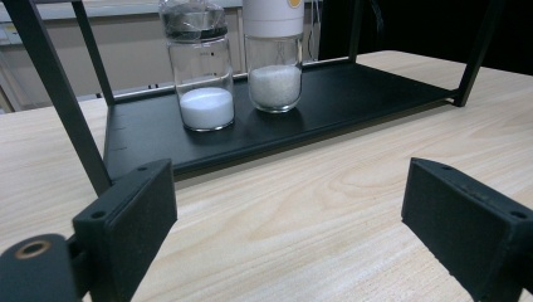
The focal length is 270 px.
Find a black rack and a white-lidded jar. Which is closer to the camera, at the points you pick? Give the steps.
Black rack: pixel (353, 93), depth ≈ 35.1 cm
White-lidded jar: pixel (273, 16), depth ≈ 24.3 cm
Depths: 24.3 < 35.1
Closer to the camera: white-lidded jar
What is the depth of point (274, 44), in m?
0.257
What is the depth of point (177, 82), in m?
0.251
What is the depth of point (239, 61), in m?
1.684
